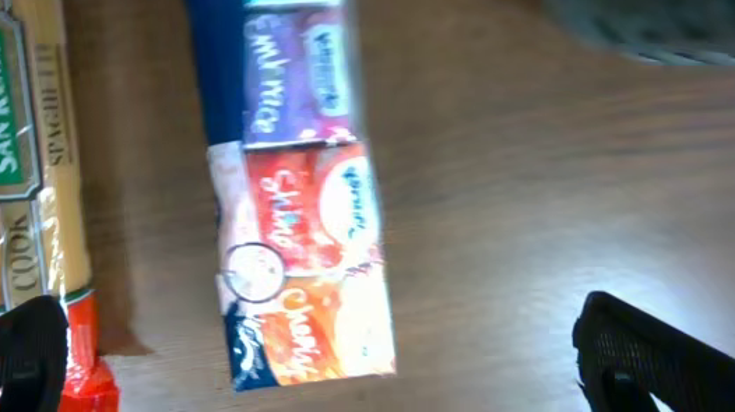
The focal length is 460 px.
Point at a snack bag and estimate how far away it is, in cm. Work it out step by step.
Position in the image: (306, 312)
Edge pixels: (209, 150), (361, 132)
Span in the image = √((361 − 209)² + (150 − 132)²) = 153 px
Real span ≈ 6.1 cm
Depth = focal length × real span / span in the image = 460 × 6.1 / 153 = 18.3 cm
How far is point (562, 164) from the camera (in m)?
0.254
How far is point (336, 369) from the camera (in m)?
0.201
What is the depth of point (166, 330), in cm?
24.8
